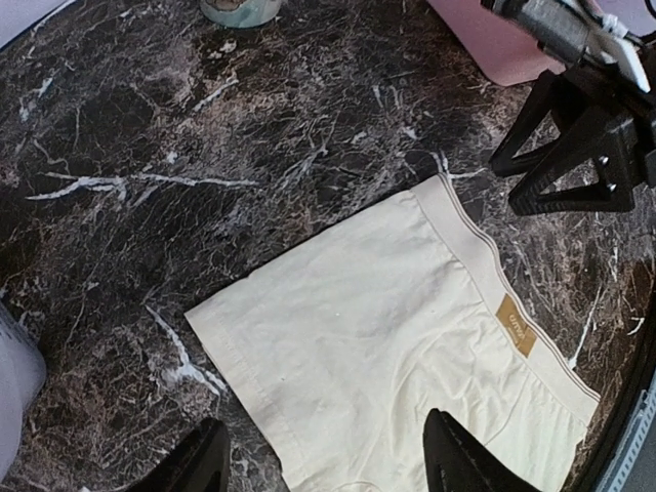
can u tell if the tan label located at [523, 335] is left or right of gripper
Right
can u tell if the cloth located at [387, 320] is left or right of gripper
Right
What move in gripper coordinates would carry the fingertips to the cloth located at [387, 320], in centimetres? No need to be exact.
4 cm to the right, 5 cm down and 13 cm forward
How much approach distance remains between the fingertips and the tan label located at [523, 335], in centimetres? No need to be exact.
14 cm
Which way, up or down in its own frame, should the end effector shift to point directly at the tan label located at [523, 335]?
Down
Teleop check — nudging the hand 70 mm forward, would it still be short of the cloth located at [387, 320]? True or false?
True
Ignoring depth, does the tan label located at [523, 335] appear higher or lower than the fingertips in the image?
Higher
